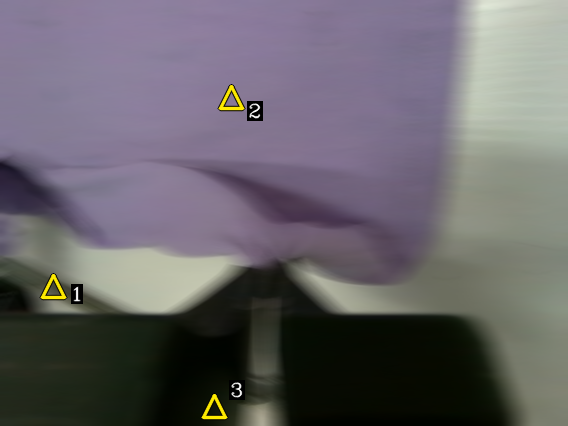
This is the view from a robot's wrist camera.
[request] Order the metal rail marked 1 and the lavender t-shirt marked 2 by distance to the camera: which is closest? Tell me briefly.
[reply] It looks like the lavender t-shirt is nearer.
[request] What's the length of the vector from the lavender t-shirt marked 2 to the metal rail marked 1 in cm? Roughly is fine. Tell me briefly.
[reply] About 41 centimeters apart.
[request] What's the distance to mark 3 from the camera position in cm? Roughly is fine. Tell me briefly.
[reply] Its depth is about 6 centimeters.
